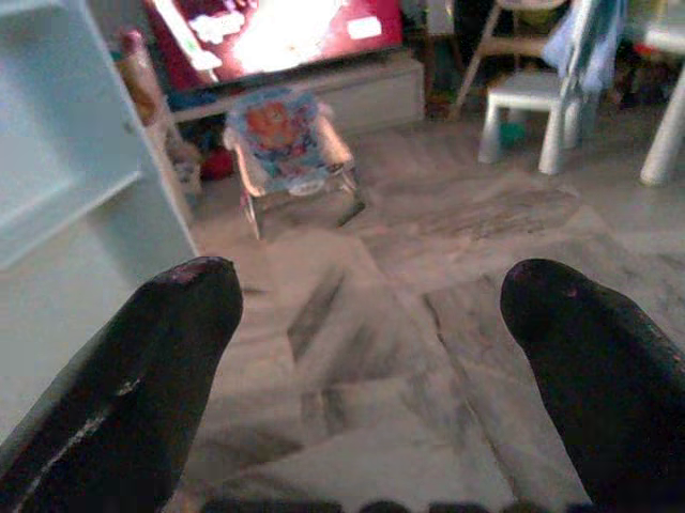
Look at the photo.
For the surface at column 174, row 290 versus the surface at column 497, row 384, the deeper object is the surface at column 497, row 384.
The distance from the camera to the surface at column 556, row 59 comes out to 1.536m.
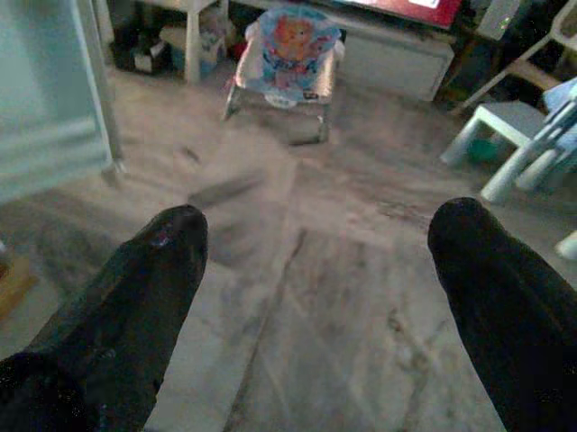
For the surface at column 552, row 150 versus the surface at column 304, row 37, the deeper object is the surface at column 304, row 37.
The distance from the camera to the surface at column 155, row 374 comes out to 0.071m.
